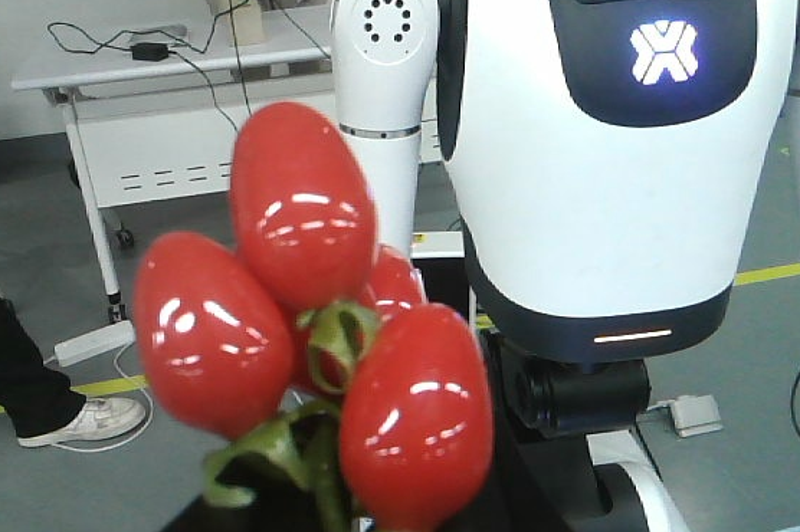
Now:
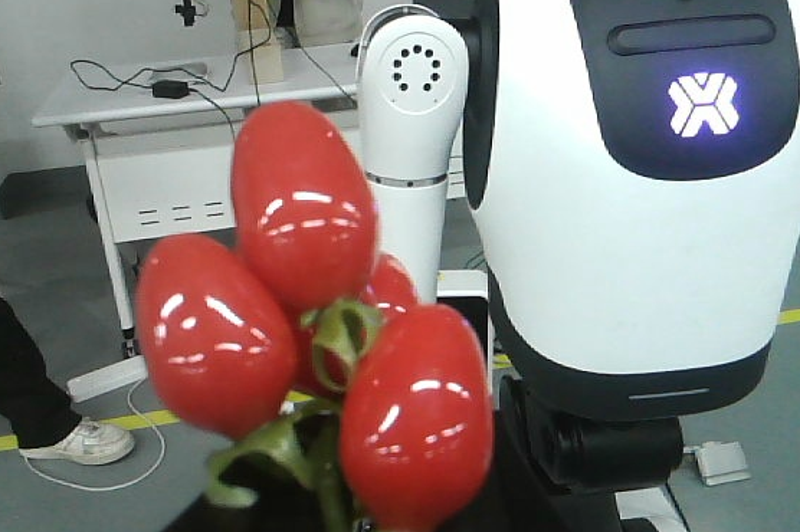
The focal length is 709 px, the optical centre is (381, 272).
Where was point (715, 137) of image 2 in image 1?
[676, 84]
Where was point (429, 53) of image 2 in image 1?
[400, 4]
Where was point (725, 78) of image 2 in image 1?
[685, 26]
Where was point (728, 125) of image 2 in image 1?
[688, 72]
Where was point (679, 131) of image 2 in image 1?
[641, 78]
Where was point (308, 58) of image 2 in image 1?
[289, 19]
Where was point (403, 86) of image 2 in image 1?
[375, 37]
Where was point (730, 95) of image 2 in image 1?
[689, 43]
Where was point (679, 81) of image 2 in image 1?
[641, 29]
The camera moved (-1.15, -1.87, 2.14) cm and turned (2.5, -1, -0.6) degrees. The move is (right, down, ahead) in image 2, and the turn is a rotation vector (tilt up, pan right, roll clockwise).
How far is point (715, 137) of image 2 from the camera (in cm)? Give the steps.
Match in image 1: (676, 84)
Lens distortion: small
Corrected for the turn = (676, 84) rotated by (-2.5, 1, 0.6) degrees = (689, 119)
Parallax in x = 689 − 715 = -26 px
Pixels from centre = 689 − 381 = 308 px
Depth = (focal length × move right − pixels from centre × move ahead) ÷ parallax = (709 × (-1.15) − 308 × 2.14) ÷ (-26) = (-815.35 − 659.12) ÷ (-26) = -1474.47 ÷ (-26) = 56.7 cm
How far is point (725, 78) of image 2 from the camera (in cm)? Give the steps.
Match in image 1: (685, 26)
Lens distortion: small
Corrected for the turn = (685, 26) rotated by (-2.5, 1, 0.6) degrees = (698, 62)
Parallax in x = 698 − 725 = -27 px
Pixels from centre = 698 − 381 = 317 px
Depth = (focal length × move right − pixels from centre × move ahead) ÷ parallax = (709 × (-1.15) − 317 × 2.14) ÷ (-27) = (-815.35 − 678.38) ÷ (-27) = -1493.73 ÷ (-27) = 55.3 cm
